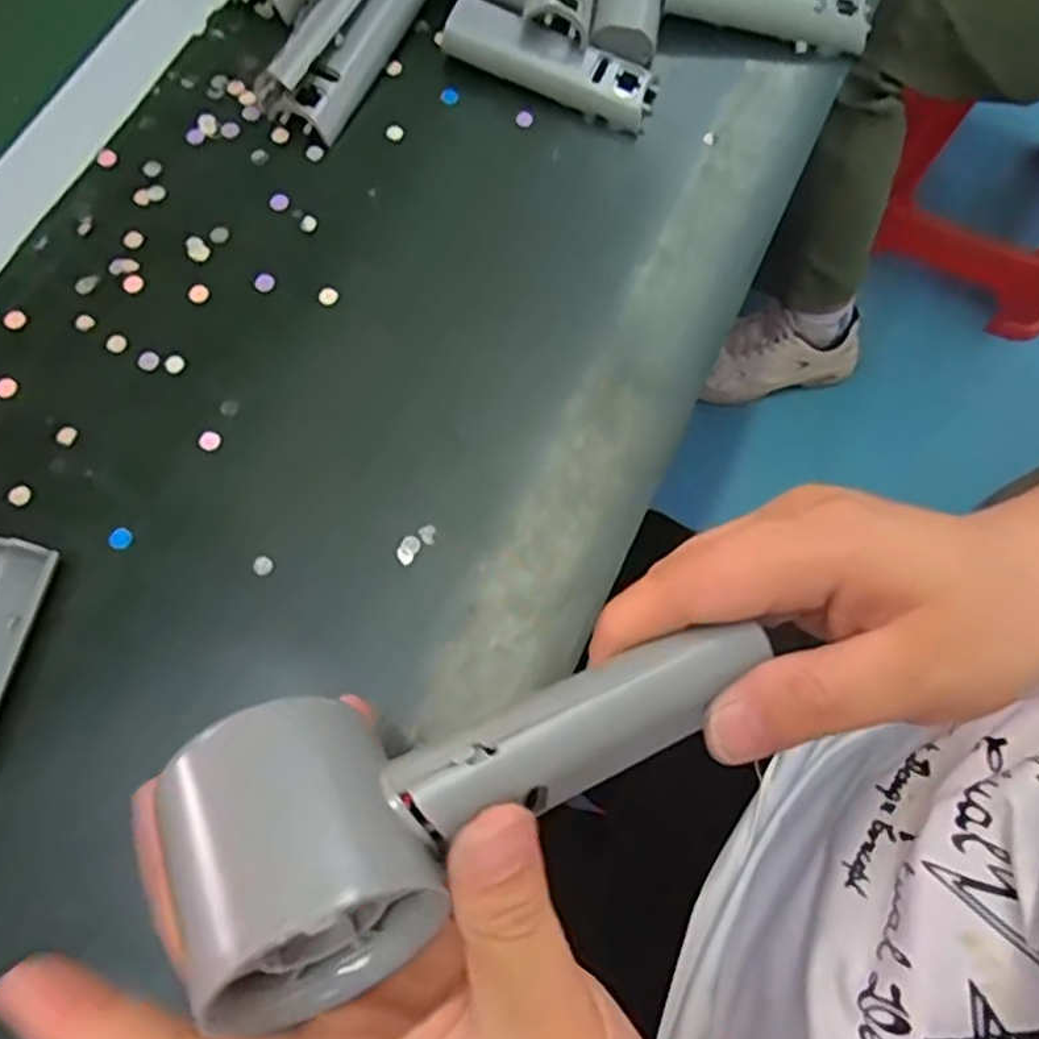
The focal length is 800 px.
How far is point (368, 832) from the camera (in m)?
0.18
